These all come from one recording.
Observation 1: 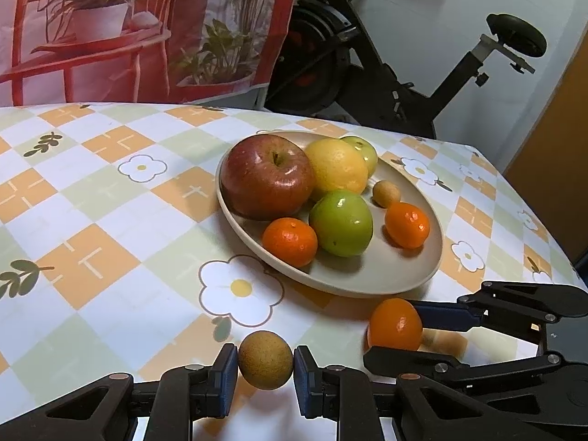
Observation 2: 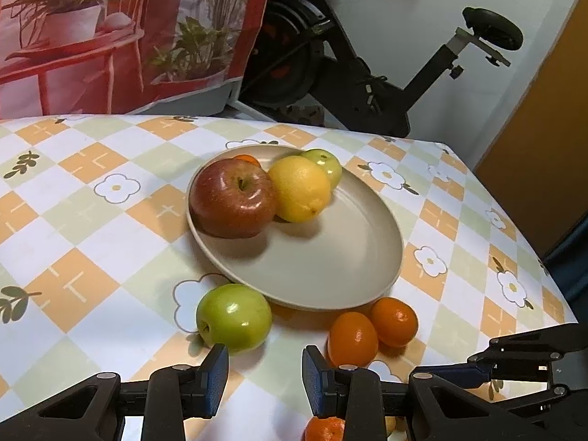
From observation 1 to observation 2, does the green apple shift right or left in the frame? left
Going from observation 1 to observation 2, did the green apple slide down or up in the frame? down
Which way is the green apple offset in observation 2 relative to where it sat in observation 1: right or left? left
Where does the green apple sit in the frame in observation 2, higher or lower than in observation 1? lower
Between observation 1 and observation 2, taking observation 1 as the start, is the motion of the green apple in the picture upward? no
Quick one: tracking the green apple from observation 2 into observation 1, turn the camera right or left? right
